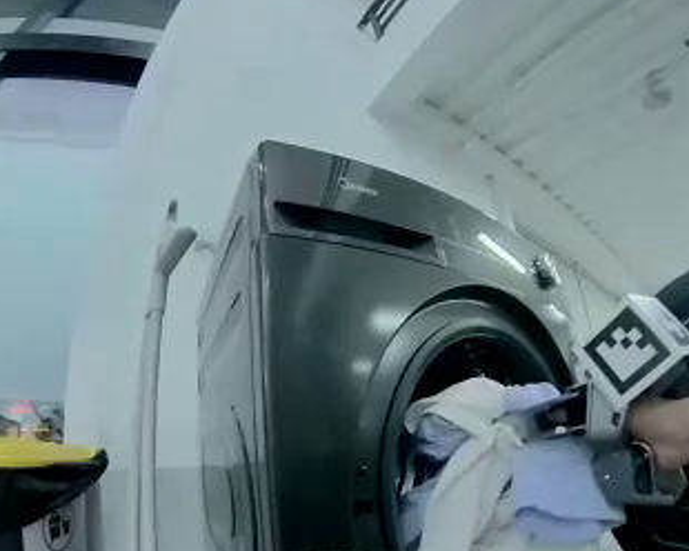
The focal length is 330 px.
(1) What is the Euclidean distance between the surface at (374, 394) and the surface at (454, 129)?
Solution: Around 263.0 cm.
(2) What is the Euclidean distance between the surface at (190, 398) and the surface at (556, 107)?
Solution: Around 294.9 cm.
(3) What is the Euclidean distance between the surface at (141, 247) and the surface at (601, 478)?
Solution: Around 119.9 cm.
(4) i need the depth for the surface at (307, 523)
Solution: Around 20.2 cm.
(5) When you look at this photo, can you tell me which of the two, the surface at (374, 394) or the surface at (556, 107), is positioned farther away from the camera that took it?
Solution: The surface at (556, 107).
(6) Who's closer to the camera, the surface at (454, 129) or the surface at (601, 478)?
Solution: The surface at (601, 478).
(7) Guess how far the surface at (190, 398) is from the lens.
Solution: Around 84.9 cm.
